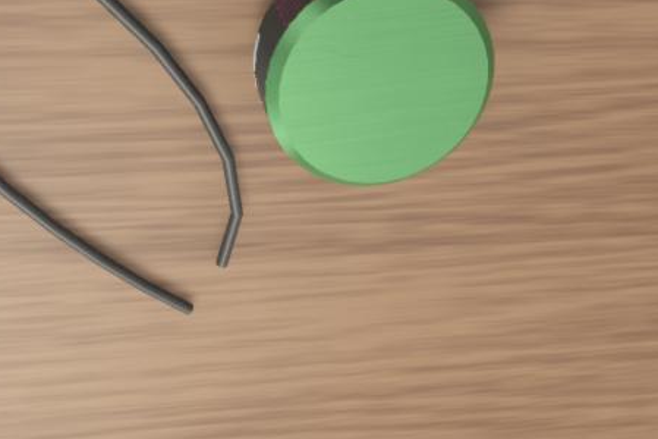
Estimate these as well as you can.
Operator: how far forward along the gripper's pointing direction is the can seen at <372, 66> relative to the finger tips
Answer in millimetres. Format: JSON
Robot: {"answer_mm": 249}
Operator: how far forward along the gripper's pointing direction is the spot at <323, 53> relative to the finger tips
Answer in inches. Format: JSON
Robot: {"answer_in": 9.6}
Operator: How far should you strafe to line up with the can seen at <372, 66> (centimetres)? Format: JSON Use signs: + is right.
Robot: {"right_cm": 2.3}
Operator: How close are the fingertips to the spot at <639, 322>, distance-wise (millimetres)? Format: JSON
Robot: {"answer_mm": 425}
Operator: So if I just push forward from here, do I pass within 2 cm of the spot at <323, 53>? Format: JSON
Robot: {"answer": false}
